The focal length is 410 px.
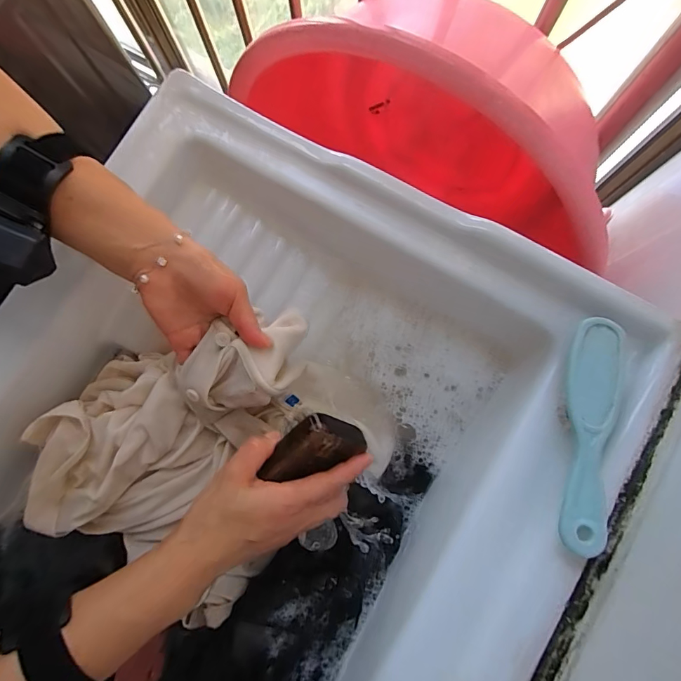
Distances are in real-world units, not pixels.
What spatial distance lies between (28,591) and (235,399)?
282 mm

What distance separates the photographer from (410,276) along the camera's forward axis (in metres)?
0.39

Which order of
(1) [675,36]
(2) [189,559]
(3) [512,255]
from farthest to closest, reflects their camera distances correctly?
(1) [675,36] > (3) [512,255] > (2) [189,559]

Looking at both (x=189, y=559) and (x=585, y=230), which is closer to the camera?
(x=189, y=559)

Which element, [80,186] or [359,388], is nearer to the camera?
[80,186]

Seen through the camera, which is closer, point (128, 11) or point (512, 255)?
point (512, 255)

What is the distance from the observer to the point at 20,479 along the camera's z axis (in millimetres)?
409

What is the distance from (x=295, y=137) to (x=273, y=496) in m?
0.31

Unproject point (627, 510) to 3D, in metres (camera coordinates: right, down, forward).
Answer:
(0.198, 0.117, 0.282)

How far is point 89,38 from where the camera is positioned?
40.94 inches

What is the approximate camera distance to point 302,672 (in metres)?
0.35

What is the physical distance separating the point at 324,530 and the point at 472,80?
40.1 cm

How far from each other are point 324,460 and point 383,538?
0.12 metres

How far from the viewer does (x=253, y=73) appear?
0.45 m

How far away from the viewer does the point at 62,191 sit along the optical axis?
275 millimetres

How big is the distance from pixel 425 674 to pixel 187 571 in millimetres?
190

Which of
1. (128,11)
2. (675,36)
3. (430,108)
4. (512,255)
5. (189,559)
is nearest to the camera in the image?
(189,559)

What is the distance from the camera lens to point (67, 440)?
33.7 centimetres

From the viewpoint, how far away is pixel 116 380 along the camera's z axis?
385mm

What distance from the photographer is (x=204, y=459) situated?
0.39 metres

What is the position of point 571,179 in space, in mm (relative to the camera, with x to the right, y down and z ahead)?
(203, -142, 360)

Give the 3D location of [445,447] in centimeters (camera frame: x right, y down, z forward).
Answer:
(10.6, 10.8, 41.4)

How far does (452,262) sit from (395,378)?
0.13 metres
